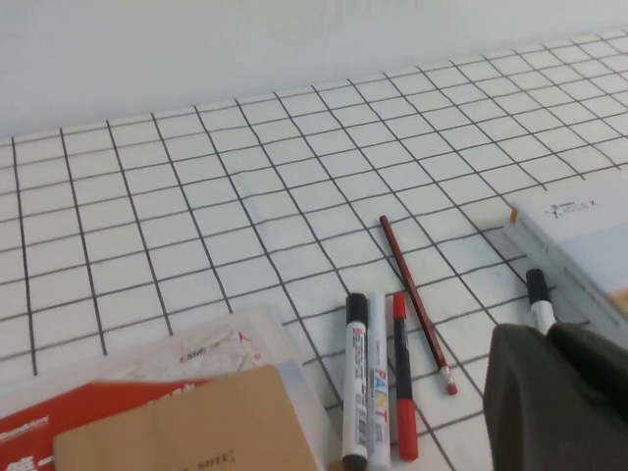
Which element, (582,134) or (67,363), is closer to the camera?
(67,363)

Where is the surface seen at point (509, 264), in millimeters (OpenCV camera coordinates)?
(172, 17, 511)

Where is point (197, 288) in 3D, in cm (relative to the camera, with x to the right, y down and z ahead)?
(-8.9, 3.6, 48.1)

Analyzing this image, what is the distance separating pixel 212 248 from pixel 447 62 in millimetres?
431

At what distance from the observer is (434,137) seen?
25.34 inches

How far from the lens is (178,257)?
19.94 inches

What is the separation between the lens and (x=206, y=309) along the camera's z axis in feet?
1.53

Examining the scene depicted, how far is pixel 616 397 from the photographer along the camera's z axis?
9.0 cm

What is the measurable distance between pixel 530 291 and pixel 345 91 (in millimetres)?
344

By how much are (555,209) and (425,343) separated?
0.565ft

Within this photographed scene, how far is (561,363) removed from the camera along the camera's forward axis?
95 mm

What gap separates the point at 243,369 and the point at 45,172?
0.32 meters

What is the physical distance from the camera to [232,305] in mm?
469

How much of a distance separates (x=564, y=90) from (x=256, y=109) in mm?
371

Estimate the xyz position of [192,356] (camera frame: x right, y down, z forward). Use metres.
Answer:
(-0.079, 0.077, 0.406)

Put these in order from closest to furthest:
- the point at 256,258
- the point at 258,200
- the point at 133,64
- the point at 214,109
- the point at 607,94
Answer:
the point at 256,258, the point at 258,200, the point at 133,64, the point at 214,109, the point at 607,94

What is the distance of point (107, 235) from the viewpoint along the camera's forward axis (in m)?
0.52

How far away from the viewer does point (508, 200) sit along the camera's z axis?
1.874 feet

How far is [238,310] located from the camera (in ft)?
1.53

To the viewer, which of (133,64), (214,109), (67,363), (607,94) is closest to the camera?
(67,363)

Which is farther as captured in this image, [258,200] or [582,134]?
[582,134]

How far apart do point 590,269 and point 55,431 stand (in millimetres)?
393
